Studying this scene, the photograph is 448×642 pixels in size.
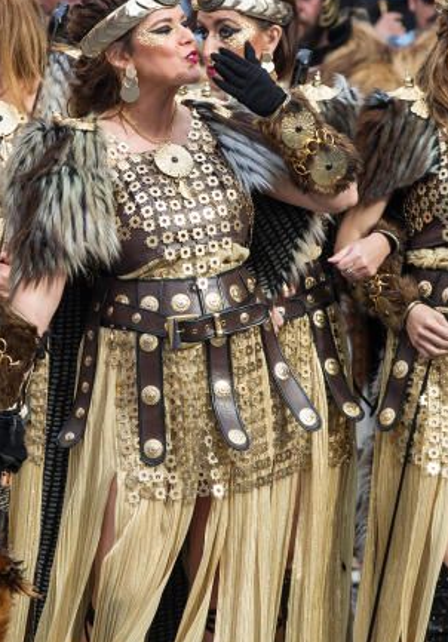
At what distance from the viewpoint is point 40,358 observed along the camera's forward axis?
11177mm

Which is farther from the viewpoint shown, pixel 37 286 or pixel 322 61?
pixel 322 61

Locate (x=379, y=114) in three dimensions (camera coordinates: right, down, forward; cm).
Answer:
(45, -60, 1195)

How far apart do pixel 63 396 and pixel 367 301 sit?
4.73 feet

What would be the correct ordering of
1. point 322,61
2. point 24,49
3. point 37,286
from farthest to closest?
point 322,61 → point 24,49 → point 37,286

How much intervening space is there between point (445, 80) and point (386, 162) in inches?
11.7

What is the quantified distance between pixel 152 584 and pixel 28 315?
74cm

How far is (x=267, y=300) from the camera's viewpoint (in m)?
11.1

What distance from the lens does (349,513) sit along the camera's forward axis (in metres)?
12.0

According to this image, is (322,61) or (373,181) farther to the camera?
(322,61)

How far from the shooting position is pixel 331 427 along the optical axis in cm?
1194

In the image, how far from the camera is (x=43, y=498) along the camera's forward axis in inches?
427

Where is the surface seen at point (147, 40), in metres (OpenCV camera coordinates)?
(-0.19, -0.71, 10.50)

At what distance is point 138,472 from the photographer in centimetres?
1037

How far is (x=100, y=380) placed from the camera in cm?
1050

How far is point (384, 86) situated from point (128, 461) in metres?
3.95

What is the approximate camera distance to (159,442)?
10.4m

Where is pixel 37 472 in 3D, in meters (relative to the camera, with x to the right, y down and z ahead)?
(-0.53, 0.43, 11.85)

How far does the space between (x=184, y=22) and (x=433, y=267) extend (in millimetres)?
1295

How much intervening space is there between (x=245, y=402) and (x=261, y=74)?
0.84m

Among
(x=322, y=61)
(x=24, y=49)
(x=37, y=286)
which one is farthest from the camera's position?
(x=322, y=61)

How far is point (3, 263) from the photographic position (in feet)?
36.4
